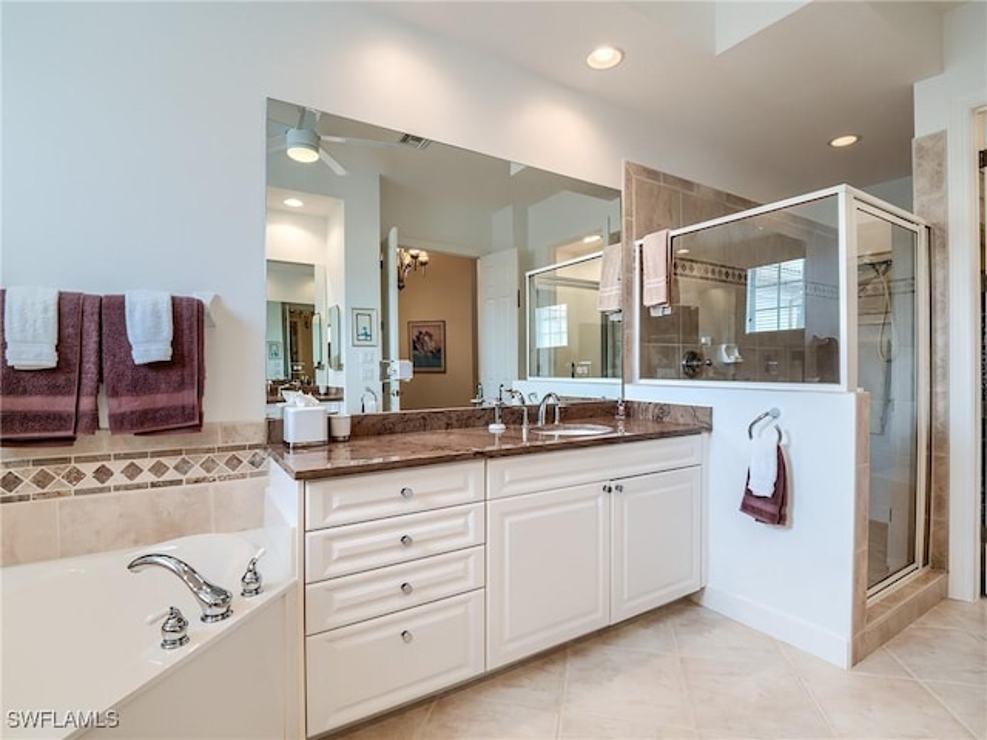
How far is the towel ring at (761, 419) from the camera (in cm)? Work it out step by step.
Edge pixels: (747, 433), (780, 410)
Real size ≈ 17.6 cm
Apparent size = √((780 − 747)² + (433 − 410)²) = 40 px
Focal length ≈ 480 px
Distance = focal length × real size / apparent size = 480 × 17.6 / 40 = 211.2 cm
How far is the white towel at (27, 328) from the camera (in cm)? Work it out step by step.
Edge pixels: (31, 286), (30, 370)
Real size ≈ 24.2 cm
Apparent size = √((31 − 30)² + (370 − 286)²) = 84 px
Distance = focal length × real size / apparent size = 480 × 24.2 / 84 = 138.3 cm
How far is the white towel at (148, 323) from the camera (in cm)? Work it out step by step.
Edge pixels: (147, 290), (150, 363)
Real size ≈ 23.0 cm
Apparent size = √((150 − 147)² + (363 − 290)²) = 73 px
Distance = focal length × real size / apparent size = 480 × 23.0 / 73 = 151.2 cm
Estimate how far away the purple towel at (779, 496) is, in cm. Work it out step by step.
Edge pixels: (777, 446), (772, 526)
Real size ≈ 33.3 cm
Apparent size = √((777 − 772)² + (526 − 446)²) = 80 px
Distance = focal length × real size / apparent size = 480 × 33.3 / 80 = 199.8 cm
